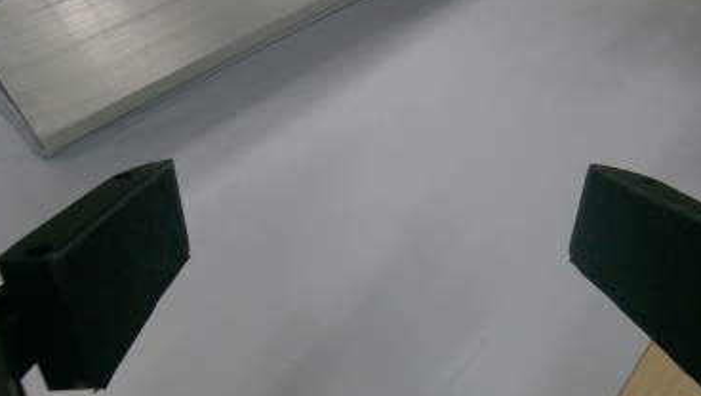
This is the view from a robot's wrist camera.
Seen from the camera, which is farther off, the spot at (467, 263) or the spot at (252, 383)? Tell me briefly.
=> The spot at (467, 263), it's more distant.
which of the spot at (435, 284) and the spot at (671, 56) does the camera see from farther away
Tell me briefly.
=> Probably the spot at (671, 56).
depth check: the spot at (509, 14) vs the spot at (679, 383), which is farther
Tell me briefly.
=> The spot at (509, 14) is the farther one.
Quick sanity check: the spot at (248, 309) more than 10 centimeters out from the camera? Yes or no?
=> Yes
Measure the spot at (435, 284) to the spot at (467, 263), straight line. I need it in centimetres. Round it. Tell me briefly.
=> 2 centimeters or so.
